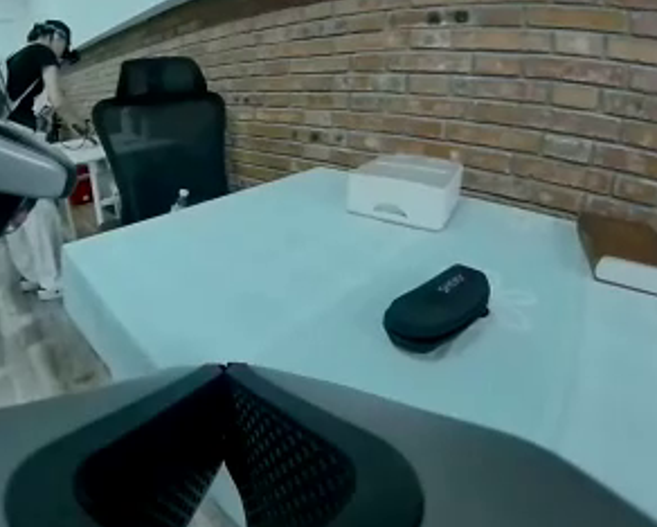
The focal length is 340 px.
The scene depth at the point at x=217, y=41 is 1.175 metres.
The Euclidean distance from the point at x=203, y=266 to the point at x=291, y=181 measures 0.499 metres.
The point at x=12, y=37 has a depth from the camera of 2.156 metres.
The scene depth at the point at x=192, y=48 is 1.266 metres.
The Euclidean distance from the point at x=12, y=37 to the point at x=241, y=39 measures 3.611 metres.
